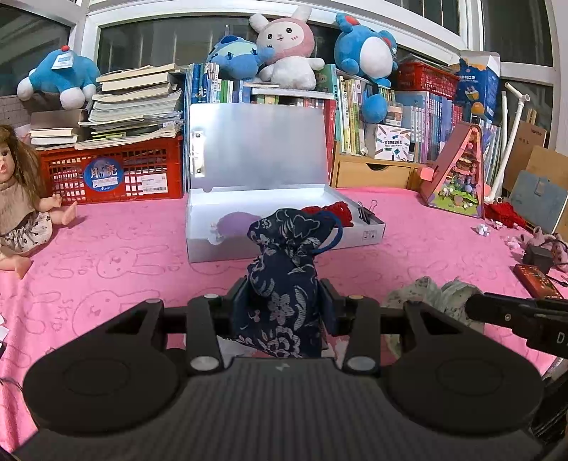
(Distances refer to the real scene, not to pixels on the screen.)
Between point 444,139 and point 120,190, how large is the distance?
3.124 ft

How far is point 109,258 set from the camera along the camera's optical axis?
0.31 m

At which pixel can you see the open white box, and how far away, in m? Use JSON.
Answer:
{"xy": [260, 198], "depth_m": 0.544}

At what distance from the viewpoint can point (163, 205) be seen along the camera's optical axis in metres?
0.51

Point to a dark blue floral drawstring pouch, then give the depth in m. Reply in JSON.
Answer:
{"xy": [284, 279], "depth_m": 0.139}

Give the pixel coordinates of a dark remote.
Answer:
[535,277]

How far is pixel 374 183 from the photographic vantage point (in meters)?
0.69

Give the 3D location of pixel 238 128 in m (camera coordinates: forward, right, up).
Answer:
(0.540, -0.098, 0.204)

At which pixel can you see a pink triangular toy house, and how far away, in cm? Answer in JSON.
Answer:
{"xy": [458, 177], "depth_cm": 58.8}

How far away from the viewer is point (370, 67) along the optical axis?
0.62 m

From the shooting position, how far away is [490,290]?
0.30 meters

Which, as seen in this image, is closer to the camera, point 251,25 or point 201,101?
point 201,101

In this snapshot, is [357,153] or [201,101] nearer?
[201,101]

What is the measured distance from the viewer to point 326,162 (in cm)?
62.1

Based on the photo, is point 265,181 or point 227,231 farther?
point 265,181

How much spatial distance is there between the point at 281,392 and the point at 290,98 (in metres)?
0.64

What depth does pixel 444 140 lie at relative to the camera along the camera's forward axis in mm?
738

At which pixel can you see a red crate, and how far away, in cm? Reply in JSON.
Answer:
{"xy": [113, 174], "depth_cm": 49.4}

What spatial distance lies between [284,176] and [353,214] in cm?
19.1

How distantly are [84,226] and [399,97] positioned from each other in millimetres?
917

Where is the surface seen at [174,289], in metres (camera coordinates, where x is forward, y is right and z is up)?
(0.274, -0.123, -0.075)

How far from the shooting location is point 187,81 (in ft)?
1.57
